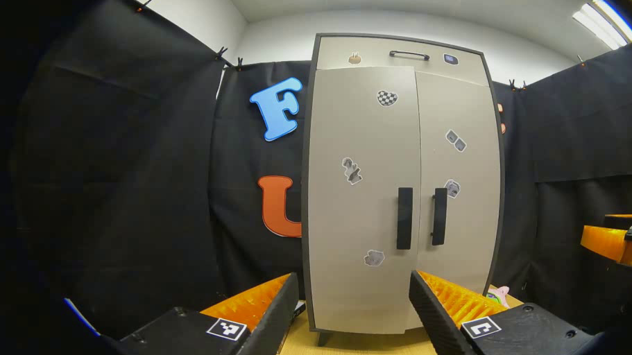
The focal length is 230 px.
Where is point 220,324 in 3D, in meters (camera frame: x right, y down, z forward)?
(-0.047, 0.071, 0.070)

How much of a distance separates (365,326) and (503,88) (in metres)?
1.534

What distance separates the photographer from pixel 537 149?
2.544 ft

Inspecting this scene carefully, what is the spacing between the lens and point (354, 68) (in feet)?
1.568

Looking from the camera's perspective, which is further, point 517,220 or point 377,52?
point 517,220

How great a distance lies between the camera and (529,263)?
29.21 inches

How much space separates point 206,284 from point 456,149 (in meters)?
1.216

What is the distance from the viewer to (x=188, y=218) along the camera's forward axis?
2.936ft

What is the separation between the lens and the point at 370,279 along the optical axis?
1.460 feet

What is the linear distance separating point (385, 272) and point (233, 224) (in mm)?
834

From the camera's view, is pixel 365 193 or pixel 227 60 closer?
pixel 365 193

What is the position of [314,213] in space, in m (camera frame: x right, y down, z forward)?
(-0.004, 0.088, 0.480)

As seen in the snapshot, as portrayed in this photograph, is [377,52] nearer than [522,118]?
Yes

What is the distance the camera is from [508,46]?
1.000 m

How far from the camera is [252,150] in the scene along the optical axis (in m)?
1.091

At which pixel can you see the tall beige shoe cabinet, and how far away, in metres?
[361, 191], 0.459 metres

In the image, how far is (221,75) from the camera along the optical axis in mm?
1124

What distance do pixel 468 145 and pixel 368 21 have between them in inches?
64.59
